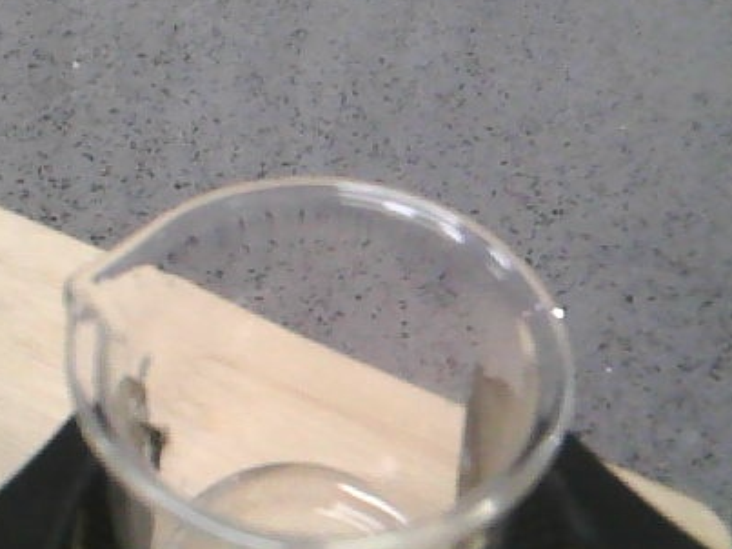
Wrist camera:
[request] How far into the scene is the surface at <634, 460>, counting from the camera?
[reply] 9.0 inches
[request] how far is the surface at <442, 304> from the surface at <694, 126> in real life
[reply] 10.3 inches
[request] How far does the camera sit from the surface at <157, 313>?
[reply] 4.3 inches
